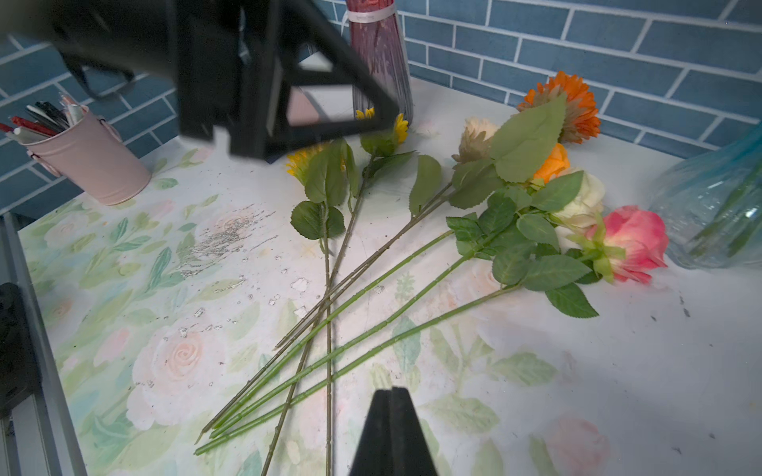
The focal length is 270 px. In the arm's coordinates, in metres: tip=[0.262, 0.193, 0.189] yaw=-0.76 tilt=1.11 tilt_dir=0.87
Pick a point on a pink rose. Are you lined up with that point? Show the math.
Pink rose: pixel (636, 230)
Where the gripper would land, going straight down: (410, 436)
Error right in the image ≈ 0.231 m
Error up in the image ≈ 0.155 m
Image right, in the arm's axes = (cos(yaw), sin(yaw)) = (cos(-0.76), sin(-0.76)) = (0.725, -0.689)
Image up, in the arm's axes = (-sin(yaw), cos(yaw)) = (0.689, 0.725)
Move = error right × image right + error up × image up = 0.231 × (0.725, -0.689) + 0.155 × (0.689, 0.725) = (0.274, -0.047) m
Target = tip + move = (0.262, 0.193) + (0.274, -0.047) = (0.536, 0.146) m
Distance to move = √(0.274² + (-0.047)²) = 0.278 m
Lined up (within 0.02 m)? 0.278 ≥ 0.02, so no
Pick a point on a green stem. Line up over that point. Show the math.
Green stem: pixel (448, 314)
Where the gripper would land, going straight down: (410, 436)
Error right in the image ≈ 0.046 m
Error up in the image ≈ 0.102 m
Image right, in the arm's axes = (cos(yaw), sin(yaw)) = (cos(-0.76), sin(-0.76)) = (0.725, -0.689)
Image up, in the arm's axes = (-sin(yaw), cos(yaw)) = (0.689, 0.725)
Move = error right × image right + error up × image up = 0.046 × (0.725, -0.689) + 0.102 × (0.689, 0.725) = (0.104, 0.042) m
Target = tip + move = (0.262, 0.193) + (0.104, 0.042) = (0.366, 0.235) m
Distance to move = √(0.104² + 0.042²) = 0.112 m
Already lined up (within 0.02 m)? 0.112 ≥ 0.02, so no
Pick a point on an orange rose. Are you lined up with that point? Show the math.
Orange rose: pixel (557, 164)
Where the gripper would land, going straight down: (410, 436)
Error right in the image ≈ 0.195 m
Error up in the image ≈ 0.259 m
Image right, in the arm's axes = (cos(yaw), sin(yaw)) = (cos(-0.76), sin(-0.76)) = (0.725, -0.689)
Image up, in the arm's axes = (-sin(yaw), cos(yaw)) = (0.689, 0.725)
Move = error right × image right + error up × image up = 0.195 × (0.725, -0.689) + 0.259 × (0.689, 0.725) = (0.320, 0.053) m
Target = tip + move = (0.262, 0.193) + (0.320, 0.053) = (0.582, 0.246) m
Distance to move = √(0.320² + 0.053²) = 0.324 m
Lined up (within 0.02 m)? 0.324 ≥ 0.02, so no
